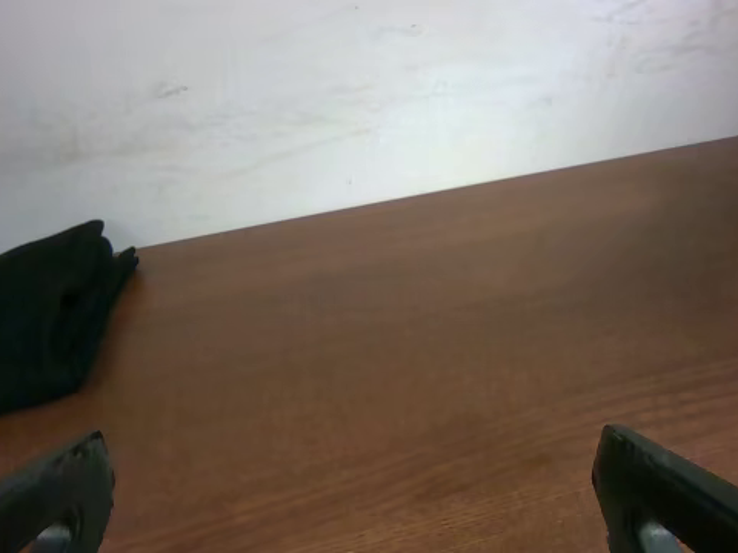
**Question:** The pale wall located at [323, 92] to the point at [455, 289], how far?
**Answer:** 0.276 meters

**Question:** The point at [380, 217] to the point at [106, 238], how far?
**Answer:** 0.327 meters

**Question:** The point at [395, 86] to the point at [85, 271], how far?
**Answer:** 0.387 meters

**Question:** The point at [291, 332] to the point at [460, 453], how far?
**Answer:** 0.183 meters

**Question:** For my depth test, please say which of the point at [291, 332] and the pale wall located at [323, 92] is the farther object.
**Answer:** the pale wall located at [323, 92]

